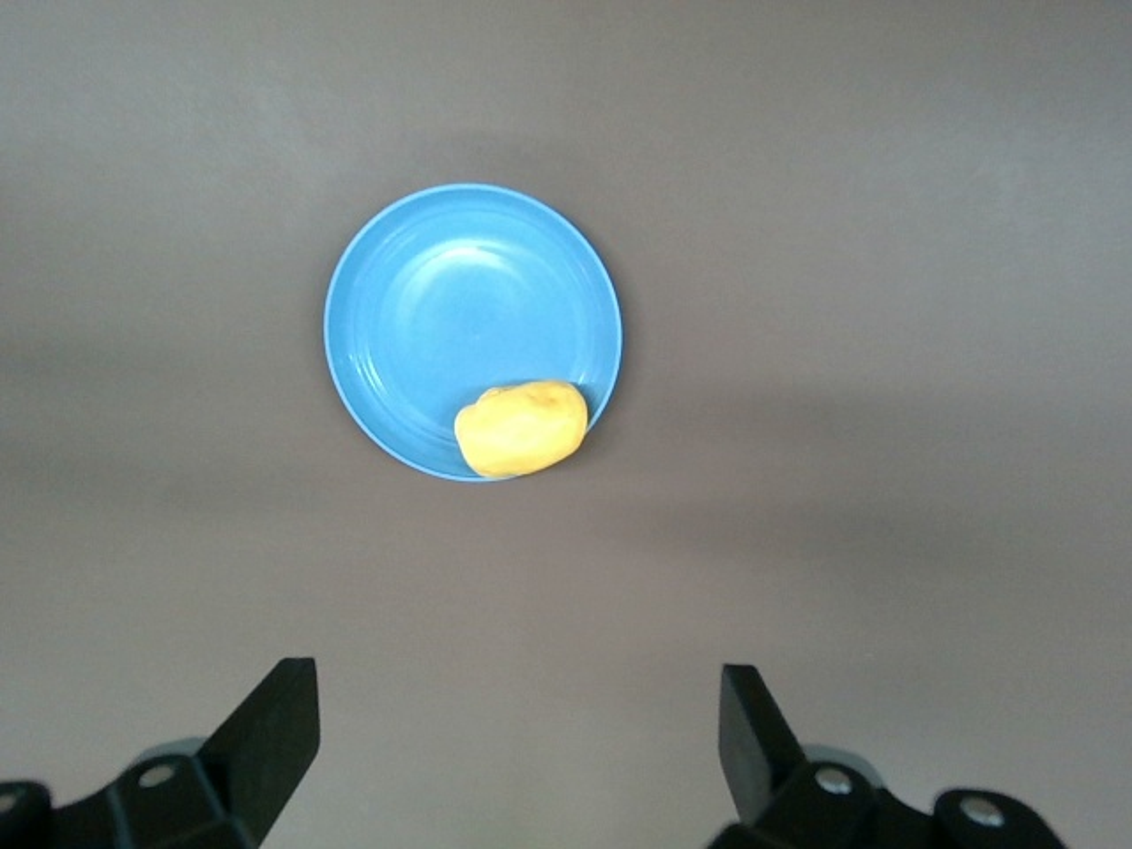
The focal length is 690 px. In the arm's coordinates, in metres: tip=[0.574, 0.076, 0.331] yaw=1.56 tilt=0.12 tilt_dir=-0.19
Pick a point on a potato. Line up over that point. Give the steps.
Potato: at (524, 428)
Spot straight below the gripper: (558, 414)
Gap right in the picture: about -0.022 m
Gap up in the picture: about -0.008 m
Picture right, in the arm's axes = (cos(yaw), sin(yaw)) = (cos(1.56), sin(1.56)) = (0.011, 1.000)
Picture up, in the arm's axes = (-sin(yaw), cos(yaw)) = (-1.000, 0.011)
Move = gap right * picture right + gap up * picture up = -0.022 * (0.011, 1.000) + (-0.008) * (-1.000, 0.011) = (0.008, -0.022) m
Target = tip + move = (0.574, 0.076) + (0.008, -0.022) = (0.582, 0.054) m
Distance to move = sqrt(0.008^2 + (-0.022)^2) = 0.023 m
Lined up before moving (within 0.02 m)? 0.023 >= 0.02, so no
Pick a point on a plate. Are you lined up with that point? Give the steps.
Plate: at (469, 290)
Spot straight below the gripper: (558, 414)
Gap right in the picture: about -0.062 m
Gap up in the picture: about 0.078 m
Picture right, in the arm's axes = (cos(yaw), sin(yaw)) = (cos(1.56), sin(1.56)) = (0.011, 1.000)
Picture up, in the arm's axes = (-sin(yaw), cos(yaw)) = (-1.000, 0.011)
Move = gap right * picture right + gap up * picture up = -0.062 * (0.011, 1.000) + 0.078 * (-1.000, 0.011) = (-0.079, -0.061) m
Target = tip + move = (0.574, 0.076) + (-0.079, -0.061) = (0.495, 0.015) m
Distance to move = sqrt((-0.079)^2 + (-0.061)^2) = 0.100 m
Lined up (within 0.02 m)? 0.100 >= 0.02, so no
